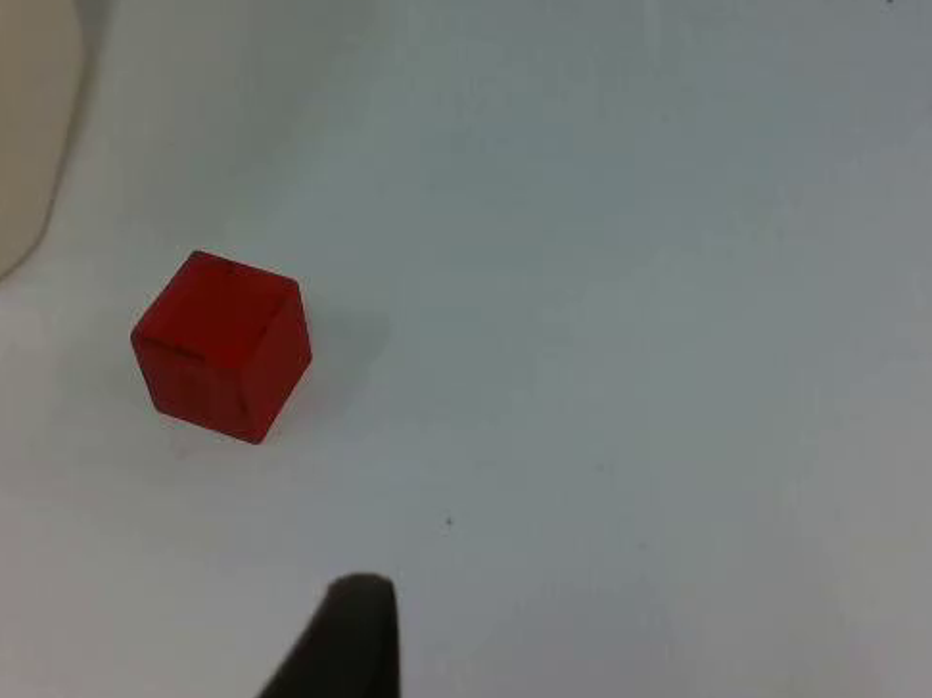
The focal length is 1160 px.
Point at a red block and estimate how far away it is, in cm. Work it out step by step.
Pixel: (223, 344)
Endpoints: (195, 425), (249, 265)
Span in pixels = √((249 - 195)² + (425 - 265)²) = 169 px
Actual span ≈ 6.5 cm
Depth = focal length · actual span / span in pixels = 1160 · 6.5 / 169 = 44.6 cm
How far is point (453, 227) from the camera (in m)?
0.523
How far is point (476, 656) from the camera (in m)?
0.389
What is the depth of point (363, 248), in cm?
51.6
